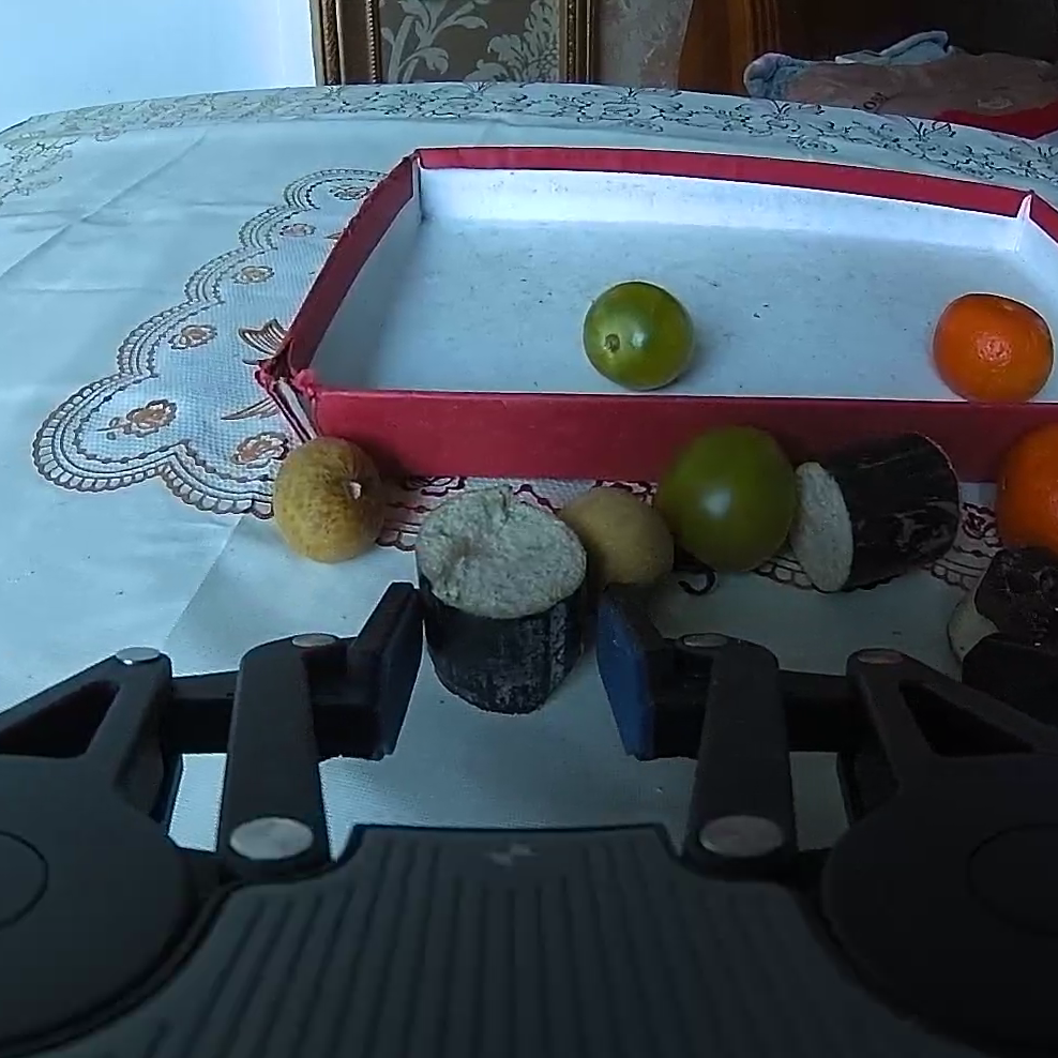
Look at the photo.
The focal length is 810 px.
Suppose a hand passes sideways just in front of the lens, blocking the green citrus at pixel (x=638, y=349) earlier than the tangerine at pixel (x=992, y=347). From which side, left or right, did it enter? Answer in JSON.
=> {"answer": "left"}
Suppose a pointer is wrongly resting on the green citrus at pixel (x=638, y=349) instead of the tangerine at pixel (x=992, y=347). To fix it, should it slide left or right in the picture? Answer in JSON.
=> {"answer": "right"}
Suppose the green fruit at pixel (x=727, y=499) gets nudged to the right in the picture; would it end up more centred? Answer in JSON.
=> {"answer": "no"}
